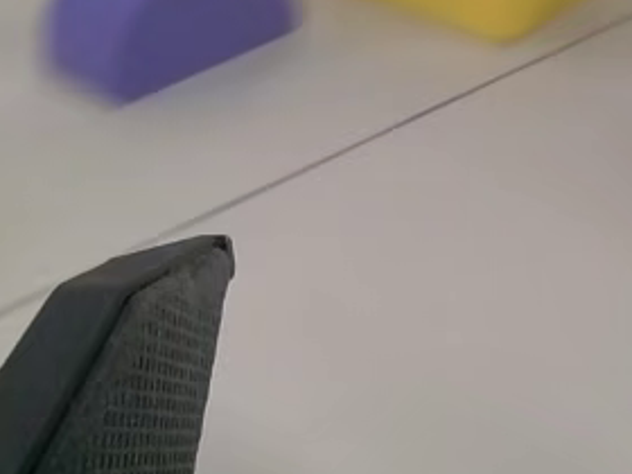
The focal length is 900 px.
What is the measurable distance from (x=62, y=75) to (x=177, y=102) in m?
0.050

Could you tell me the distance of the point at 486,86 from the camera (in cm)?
35.6

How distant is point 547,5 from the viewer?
1.308ft

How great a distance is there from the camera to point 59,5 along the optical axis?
14.59 inches

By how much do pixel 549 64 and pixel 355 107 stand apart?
0.293 feet

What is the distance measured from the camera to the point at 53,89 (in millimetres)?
372

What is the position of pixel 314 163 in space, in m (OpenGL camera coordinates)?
(0.000, 0.026, -0.316)

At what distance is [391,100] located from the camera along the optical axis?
34.8 centimetres

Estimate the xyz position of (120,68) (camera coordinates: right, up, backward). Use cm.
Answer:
(-7.3, 6.5, -35.3)

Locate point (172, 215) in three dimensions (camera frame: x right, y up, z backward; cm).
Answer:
(-4.6, 0.7, -30.0)

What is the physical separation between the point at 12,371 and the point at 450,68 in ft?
1.042

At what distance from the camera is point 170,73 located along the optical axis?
1.214 feet

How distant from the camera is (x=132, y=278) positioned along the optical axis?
82 mm

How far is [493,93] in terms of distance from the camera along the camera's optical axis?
1.148ft

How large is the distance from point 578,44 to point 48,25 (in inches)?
8.77

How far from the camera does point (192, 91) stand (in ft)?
1.204

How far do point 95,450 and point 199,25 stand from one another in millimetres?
317
